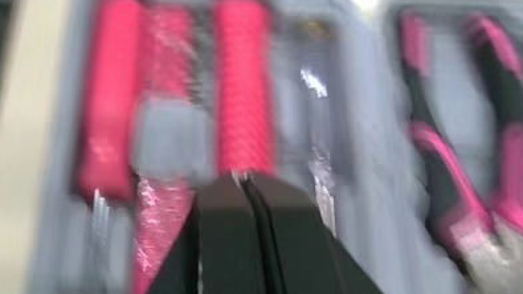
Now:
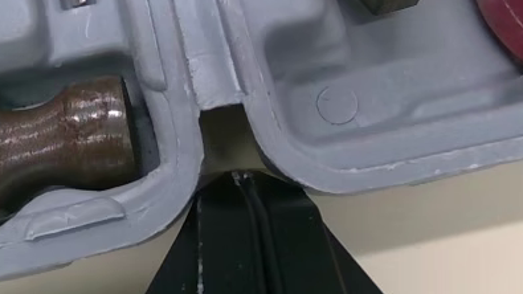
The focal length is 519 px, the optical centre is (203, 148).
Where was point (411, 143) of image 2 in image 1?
out of view
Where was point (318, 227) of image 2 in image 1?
on the gripper
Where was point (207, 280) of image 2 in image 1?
on the gripper
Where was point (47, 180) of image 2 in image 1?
out of view
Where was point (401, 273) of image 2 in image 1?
out of view
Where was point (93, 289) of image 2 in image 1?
out of view
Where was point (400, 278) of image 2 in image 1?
out of view
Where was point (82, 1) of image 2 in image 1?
out of view
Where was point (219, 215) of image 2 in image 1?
on the gripper
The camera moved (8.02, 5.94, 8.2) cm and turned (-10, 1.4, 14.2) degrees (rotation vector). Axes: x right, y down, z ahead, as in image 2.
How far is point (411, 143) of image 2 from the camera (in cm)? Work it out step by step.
Match in image 1: out of view, so can't triangulate
Depth by eye ≈ 8.9 cm
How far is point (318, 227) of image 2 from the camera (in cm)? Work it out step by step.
Match in image 1: it moves with the camera, so can't triangulate
Depth by eye ≈ 7.7 cm
